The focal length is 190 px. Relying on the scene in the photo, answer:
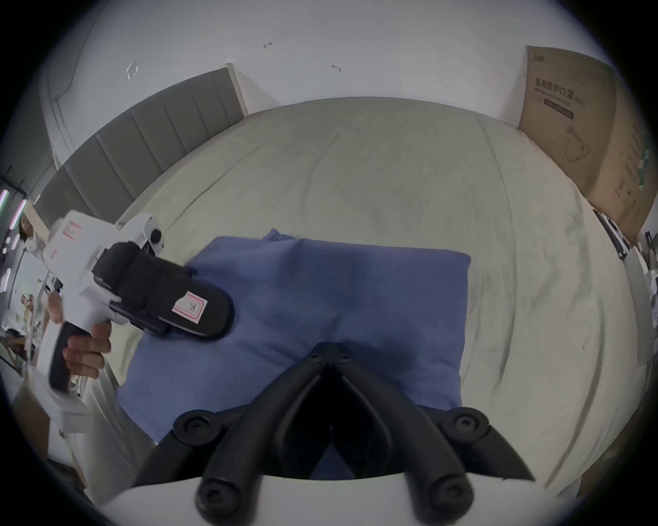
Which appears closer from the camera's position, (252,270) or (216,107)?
(252,270)

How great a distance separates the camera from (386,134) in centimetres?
33.0

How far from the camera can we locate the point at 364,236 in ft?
0.590

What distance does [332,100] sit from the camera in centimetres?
67.8

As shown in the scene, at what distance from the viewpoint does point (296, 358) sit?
0.396 feet

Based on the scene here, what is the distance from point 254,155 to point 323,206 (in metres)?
0.265

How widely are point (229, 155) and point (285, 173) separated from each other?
10.45 inches

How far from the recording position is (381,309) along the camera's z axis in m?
0.130

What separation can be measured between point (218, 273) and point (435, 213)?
226 mm

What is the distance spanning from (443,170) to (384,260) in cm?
20.3

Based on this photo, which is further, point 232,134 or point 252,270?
point 232,134

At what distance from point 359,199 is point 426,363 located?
176 millimetres

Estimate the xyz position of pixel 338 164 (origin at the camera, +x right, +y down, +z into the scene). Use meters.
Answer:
(0.015, -0.147, 0.267)

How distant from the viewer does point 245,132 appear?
545 mm

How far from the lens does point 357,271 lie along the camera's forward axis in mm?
143

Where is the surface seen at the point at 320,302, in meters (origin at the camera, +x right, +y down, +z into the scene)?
(-0.006, 0.028, 0.138)

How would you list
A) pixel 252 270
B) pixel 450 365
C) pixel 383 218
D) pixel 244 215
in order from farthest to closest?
pixel 244 215 > pixel 383 218 > pixel 252 270 > pixel 450 365

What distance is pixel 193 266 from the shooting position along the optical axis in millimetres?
171

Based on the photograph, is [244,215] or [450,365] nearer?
[450,365]

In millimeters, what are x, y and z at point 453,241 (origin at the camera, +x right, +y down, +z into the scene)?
(119, -20, 161)

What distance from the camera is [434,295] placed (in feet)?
0.415

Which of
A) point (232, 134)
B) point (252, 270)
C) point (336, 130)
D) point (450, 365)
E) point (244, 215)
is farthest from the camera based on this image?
point (232, 134)

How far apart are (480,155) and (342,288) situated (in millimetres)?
380
